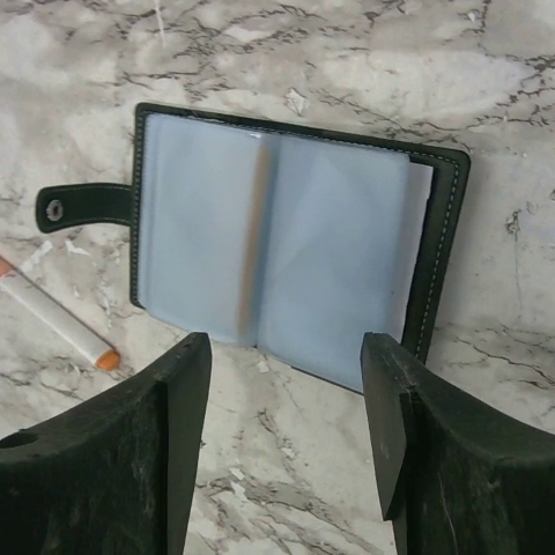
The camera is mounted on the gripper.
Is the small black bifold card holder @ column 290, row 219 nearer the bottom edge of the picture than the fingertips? No.
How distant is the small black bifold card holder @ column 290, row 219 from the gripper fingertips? About 6.8 centimeters straight-line.
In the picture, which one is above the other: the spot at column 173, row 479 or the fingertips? The fingertips appear above the spot at column 173, row 479 in the picture.
